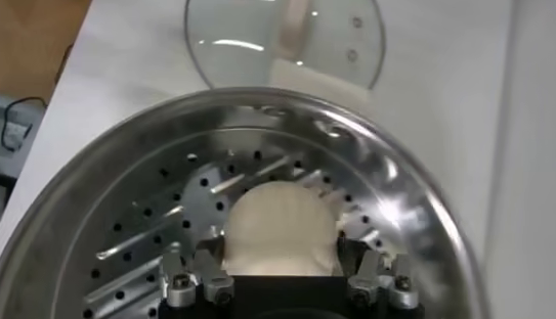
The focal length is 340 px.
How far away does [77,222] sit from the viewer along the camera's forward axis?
23.3 centimetres

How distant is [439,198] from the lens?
0.24 metres

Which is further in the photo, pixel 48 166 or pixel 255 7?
pixel 255 7

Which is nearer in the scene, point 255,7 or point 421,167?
point 421,167

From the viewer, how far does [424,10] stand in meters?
0.54

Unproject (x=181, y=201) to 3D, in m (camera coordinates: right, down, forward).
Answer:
(-0.077, 0.034, 0.267)

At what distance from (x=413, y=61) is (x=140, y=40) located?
15.47 inches

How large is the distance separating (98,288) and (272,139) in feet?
0.58

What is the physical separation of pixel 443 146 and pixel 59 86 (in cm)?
52.8

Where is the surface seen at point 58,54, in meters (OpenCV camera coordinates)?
(-0.753, -0.360, 1.137)

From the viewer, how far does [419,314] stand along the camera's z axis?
0.483 ft

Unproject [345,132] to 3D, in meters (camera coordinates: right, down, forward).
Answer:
(0.049, -0.020, 0.250)

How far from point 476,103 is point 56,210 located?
559 mm

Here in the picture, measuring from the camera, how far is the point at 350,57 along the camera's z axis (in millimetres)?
497

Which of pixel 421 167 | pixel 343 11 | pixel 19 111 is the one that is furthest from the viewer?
pixel 19 111

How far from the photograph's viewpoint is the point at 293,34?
1.422 ft

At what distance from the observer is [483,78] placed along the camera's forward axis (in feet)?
1.77

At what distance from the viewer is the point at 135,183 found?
259mm

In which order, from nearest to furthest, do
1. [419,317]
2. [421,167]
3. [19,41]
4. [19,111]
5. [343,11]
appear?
[419,317]
[421,167]
[343,11]
[19,111]
[19,41]

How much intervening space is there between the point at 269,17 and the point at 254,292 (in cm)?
42.3

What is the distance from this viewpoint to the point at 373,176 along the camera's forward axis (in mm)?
272

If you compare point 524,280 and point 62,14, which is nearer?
point 524,280

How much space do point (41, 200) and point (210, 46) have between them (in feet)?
1.08
